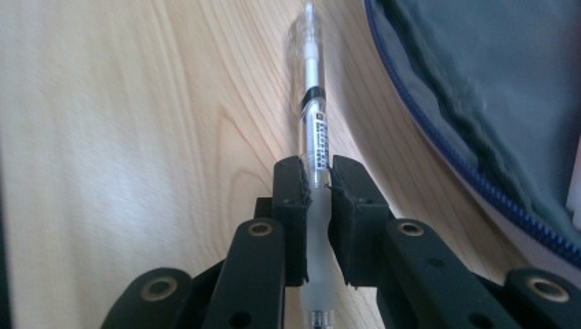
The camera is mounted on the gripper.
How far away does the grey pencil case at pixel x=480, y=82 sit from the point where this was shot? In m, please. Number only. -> 0.125
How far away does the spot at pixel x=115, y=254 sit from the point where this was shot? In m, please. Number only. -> 0.119
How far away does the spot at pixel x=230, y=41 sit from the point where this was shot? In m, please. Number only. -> 0.146
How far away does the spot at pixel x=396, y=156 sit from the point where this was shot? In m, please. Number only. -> 0.128
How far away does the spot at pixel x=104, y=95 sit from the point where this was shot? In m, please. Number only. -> 0.139
